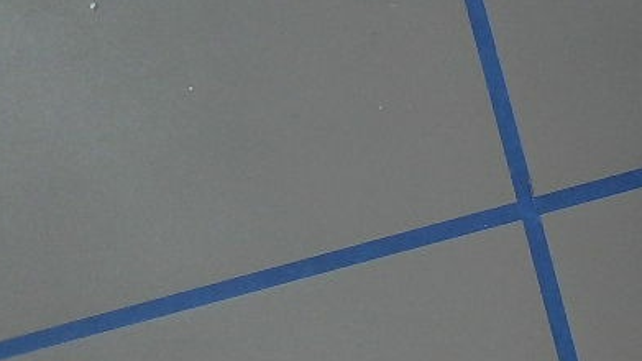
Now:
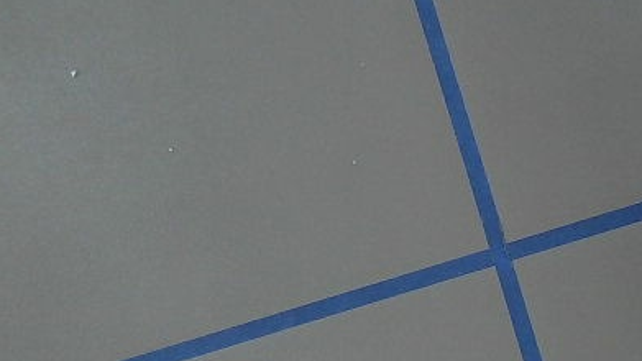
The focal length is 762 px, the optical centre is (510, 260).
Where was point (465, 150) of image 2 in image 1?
[495, 98]
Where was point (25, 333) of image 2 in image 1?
[36, 274]
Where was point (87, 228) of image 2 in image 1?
[103, 167]
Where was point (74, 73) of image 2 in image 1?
[94, 6]
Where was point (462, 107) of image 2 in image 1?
[494, 54]
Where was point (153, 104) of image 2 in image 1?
[174, 40]
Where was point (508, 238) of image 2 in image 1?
[536, 192]
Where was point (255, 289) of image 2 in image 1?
[273, 236]
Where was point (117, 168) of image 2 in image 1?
[135, 106]
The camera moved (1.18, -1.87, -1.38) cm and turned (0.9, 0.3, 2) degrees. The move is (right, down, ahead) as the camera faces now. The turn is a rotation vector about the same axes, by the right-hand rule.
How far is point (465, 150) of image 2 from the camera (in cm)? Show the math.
Match in image 1: (495, 98)
Lens distortion: small
Corrected for the turn = (495, 98) rotated by (-0.9, -0.3, -2) degrees = (486, 111)
Shift in y = 111 - 150 = -39 px
Pixels from centre = 111 - 260 = -149 px
Depth = (focal length * move down - pixels from centre * move ahead) / shift = (762 * (-1.87) - (-149) * (-1.38)) / (-39) = (-1424.94 - 205.62) / (-39) = -1630.56 / (-39) = 41.8 cm
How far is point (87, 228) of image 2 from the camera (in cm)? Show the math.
Match in image 1: (103, 167)
Lens distortion: small
Corrected for the turn = (103, 167) rotated by (-0.9, -0.3, -2) degrees = (96, 193)
Shift in y = 193 - 228 = -35 px
Pixels from centre = 193 - 260 = -67 px
Depth = (focal length * move down - pixels from centre * move ahead) / shift = (762 * (-1.87) - (-67) * (-1.38)) / (-35) = (-1424.94 - 92.46) / (-35) = -1517.4 / (-35) = 43.4 cm
